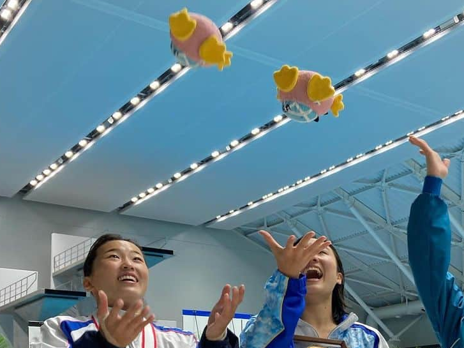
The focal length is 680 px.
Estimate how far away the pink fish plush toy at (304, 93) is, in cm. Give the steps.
Opposite edges: (277, 94), (342, 94)
True span ≈ 29.6 cm
Span in the image = 342 − 277 = 65 px
Distance from the camera = focal length × true span ÷ span in the image = 680 × 29.6 ÷ 65 = 309.7 cm
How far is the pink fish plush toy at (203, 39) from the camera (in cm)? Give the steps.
Opposite edges: (173, 53), (231, 53)
True span ≈ 23.1 cm
Span in the image = 231 − 173 = 58 px
Distance from the camera = focal length × true span ÷ span in the image = 680 × 23.1 ÷ 58 = 270.8 cm
